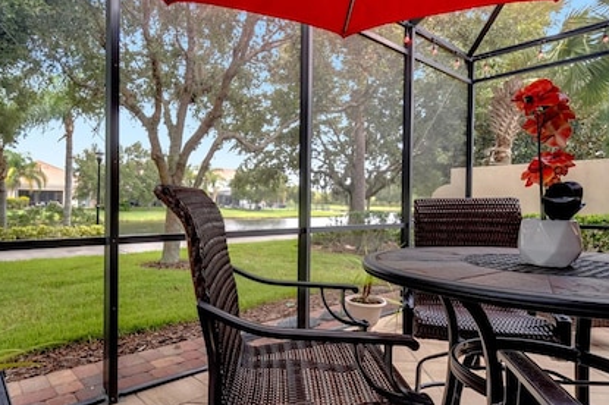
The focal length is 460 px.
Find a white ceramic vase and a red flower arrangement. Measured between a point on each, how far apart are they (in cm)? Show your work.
White ceramic vase: pixel (549, 242), depth ~ 121.3 cm
Red flower arrangement: pixel (551, 146), depth ~ 129.5 cm
Offset in the image plane ~ 27.1 cm
Depth offset = 129.5 - 121.3 = 8.2 cm
Distance = sqrt(offset in the image plane**2 + depth offset**2) = sqrt(27.1**2 + 8.2**2) = 28.3 cm
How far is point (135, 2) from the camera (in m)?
1.90
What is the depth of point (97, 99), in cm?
176.6
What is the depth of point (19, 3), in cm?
158.4
